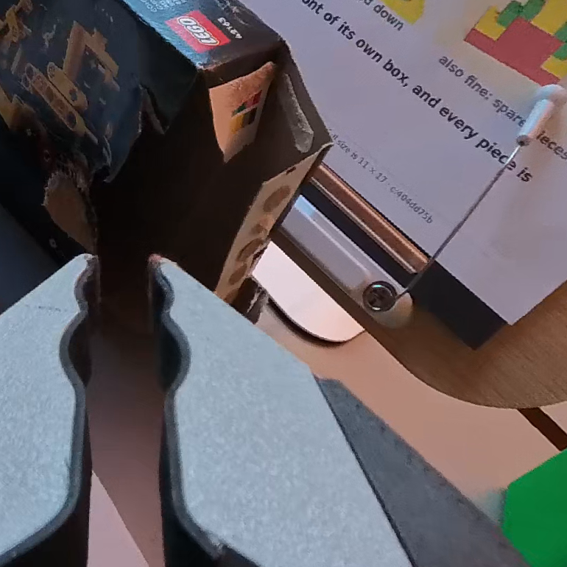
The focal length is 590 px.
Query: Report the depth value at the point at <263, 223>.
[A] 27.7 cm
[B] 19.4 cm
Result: [B]
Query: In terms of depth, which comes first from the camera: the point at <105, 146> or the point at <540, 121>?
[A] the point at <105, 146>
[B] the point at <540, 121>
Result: [A]
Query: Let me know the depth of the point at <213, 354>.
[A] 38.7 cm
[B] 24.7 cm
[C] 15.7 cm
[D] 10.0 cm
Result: [D]
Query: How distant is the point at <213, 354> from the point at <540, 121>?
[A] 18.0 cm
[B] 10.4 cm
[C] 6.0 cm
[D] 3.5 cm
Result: [A]
